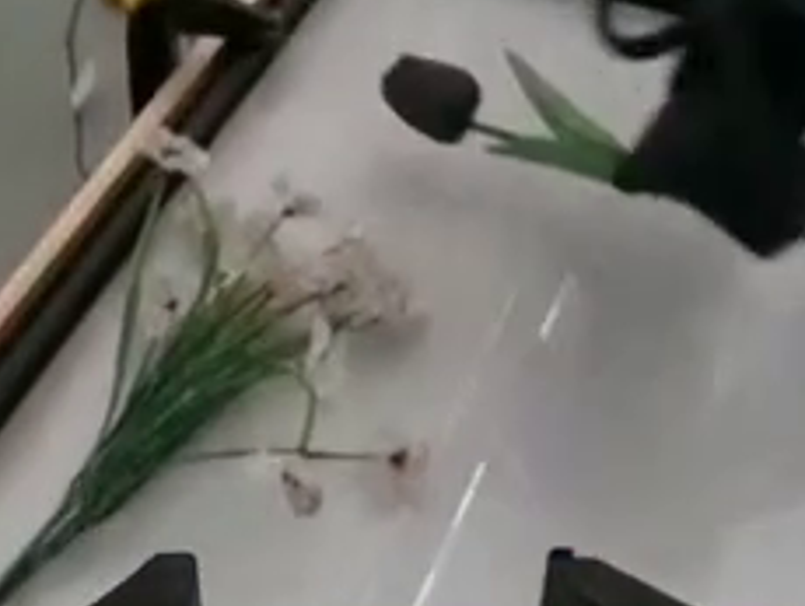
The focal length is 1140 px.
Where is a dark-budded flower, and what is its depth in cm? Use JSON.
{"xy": [432, 96], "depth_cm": 51.4}
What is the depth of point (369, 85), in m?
0.588
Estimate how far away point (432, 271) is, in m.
0.514
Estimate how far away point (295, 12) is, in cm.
61.2
